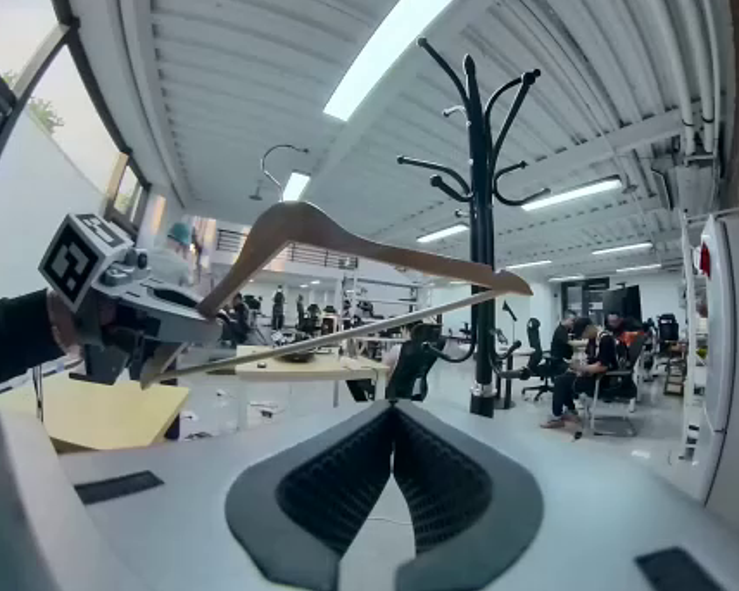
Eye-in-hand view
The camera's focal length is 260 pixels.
Where along the depth axis is point <491, 83>, counting from the camera? Answer: 4.9 ft.
How much is the distance from point <208, 432> to point <213, 398>? Answer: 2.8 ft.
What is the distance between the camera and point <546, 118>? Answer: 5.6 ft.
which is deeper point <208, 432> or point <518, 156> Answer: Point <518, 156>.
